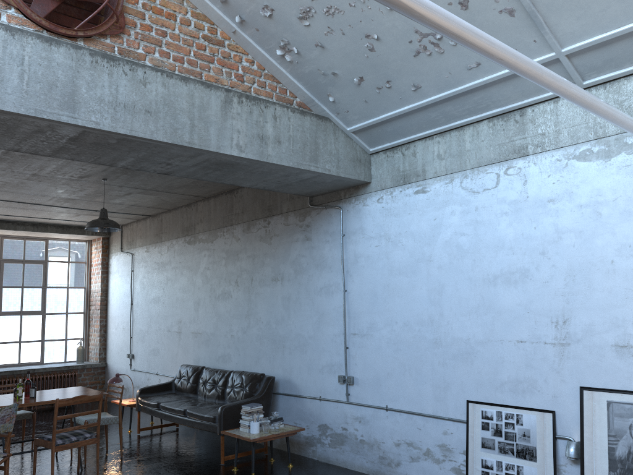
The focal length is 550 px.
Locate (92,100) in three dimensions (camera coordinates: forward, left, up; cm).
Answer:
(448, 183, 112)

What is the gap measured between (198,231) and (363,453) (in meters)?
4.98

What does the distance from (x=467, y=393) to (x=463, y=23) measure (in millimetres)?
4094

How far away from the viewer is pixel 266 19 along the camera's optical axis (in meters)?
5.26

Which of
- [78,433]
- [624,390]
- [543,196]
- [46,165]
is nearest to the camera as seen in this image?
[624,390]

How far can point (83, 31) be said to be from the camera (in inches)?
179

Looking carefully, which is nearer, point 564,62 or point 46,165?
point 564,62

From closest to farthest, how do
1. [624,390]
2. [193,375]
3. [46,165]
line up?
[624,390] → [46,165] → [193,375]

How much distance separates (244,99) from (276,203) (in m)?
2.69

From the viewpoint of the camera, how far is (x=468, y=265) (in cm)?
555

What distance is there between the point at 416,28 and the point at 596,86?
1629 millimetres

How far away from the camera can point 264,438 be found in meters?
6.40

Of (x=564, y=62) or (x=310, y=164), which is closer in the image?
(x=564, y=62)

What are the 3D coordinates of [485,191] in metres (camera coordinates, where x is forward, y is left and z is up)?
(5.47, -1.69, 0.46)

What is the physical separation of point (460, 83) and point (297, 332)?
3.94 m

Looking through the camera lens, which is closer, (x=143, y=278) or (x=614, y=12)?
(x=614, y=12)

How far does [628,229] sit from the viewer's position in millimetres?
4459

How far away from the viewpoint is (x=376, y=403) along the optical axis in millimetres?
6351

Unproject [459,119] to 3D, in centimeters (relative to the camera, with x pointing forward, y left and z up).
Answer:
(567, -148, 122)

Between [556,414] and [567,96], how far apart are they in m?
3.00

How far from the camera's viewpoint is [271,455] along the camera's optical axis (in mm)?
7032

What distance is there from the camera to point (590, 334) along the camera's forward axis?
463 centimetres

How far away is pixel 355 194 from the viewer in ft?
22.4
